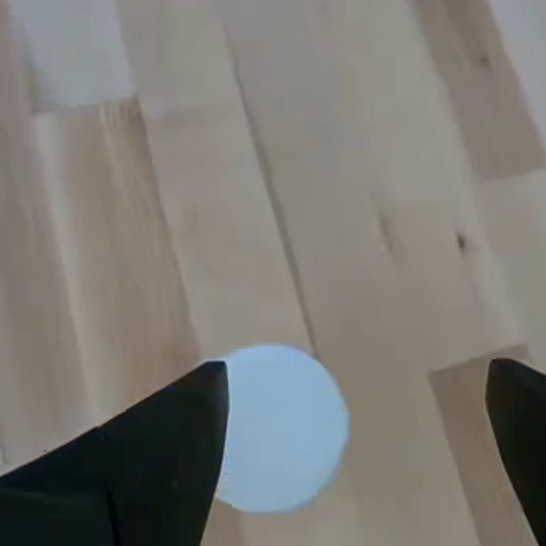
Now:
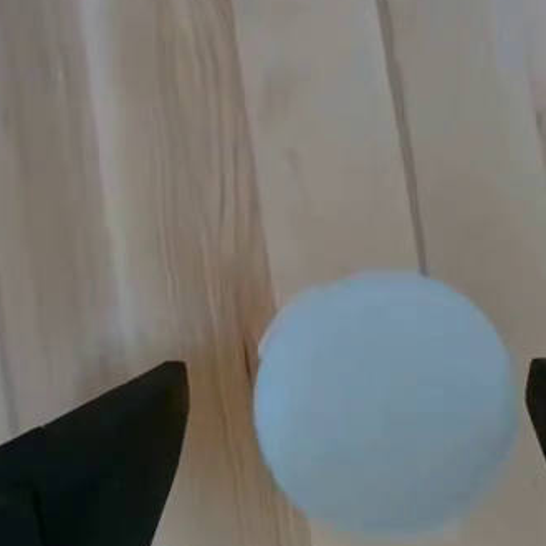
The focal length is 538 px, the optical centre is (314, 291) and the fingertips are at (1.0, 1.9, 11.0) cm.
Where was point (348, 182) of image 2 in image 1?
[249, 279]
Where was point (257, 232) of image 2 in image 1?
[187, 321]
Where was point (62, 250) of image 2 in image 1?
[41, 356]
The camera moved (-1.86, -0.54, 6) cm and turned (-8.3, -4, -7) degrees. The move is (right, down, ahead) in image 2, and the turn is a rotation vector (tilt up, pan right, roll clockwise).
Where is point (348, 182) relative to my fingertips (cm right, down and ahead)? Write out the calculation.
Same point in image 1: (249, 279)
Lens distortion: small
Without the rotation = (249, 279) rotated by (8.3, 4, 7) degrees = (293, 195)
Disparity in x = 293 - 348 = -55 px
Pixels from centre = 293 - 314 = -21 px
Depth = (focal length * move right - pixels from centre * move ahead) / disparity = (538 * (-1.86) - (-21) * 6) / (-55) = (-1000.68 - (-126)) / (-55) = -874.68 / (-55) = 15.9 cm
Right of the camera = (x - centre x) * depth / focal length = (348 - 314) * 15.9 / 538 = 1.0 cm
Down from the camera = (y - centre y) * depth / focal length = (182 - 291) * 15.9 / 538 = -3.2 cm
From the fingertips = (right, down, depth) - fingertips = (1.0, -3.2, 15.9) - (1.0, 1.9, 11.0) = (0.0, -5.1, 4.9) cm
Between the fingers? no
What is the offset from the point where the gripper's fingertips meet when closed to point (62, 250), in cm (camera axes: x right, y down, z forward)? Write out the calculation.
Same point in image 1: (41, 356)
Lens distortion: small
Without the rotation = (41, 356) rotated by (8.3, 4, 7) degrees = (86, 247)
Disparity in x = 86 - 62 = 24 px
Pixels from centre = 86 - 314 = -228 px
Depth = (focal length * move right - pixels from centre * move ahead) / disparity = (538 * (-1.86) - (-228) * 6) / 24 = (-1000.68 - (-1368)) / 24 = 367.32 / 24 = 15.3 cm
Right of the camera = (x - centre x) * depth / focal length = (62 - 314) * 15.3 / 538 = -7.2 cm
Down from the camera = (y - centre y) * depth / focal length = (250 - 291) * 15.3 / 538 = -1.2 cm
From the fingertips = (right, down, depth) - fingertips = (-7.2, -1.2, 15.3) - (1.0, 1.9, 11.0) = (-8.2, -3.1, 4.3) cm
Between the fingers? no
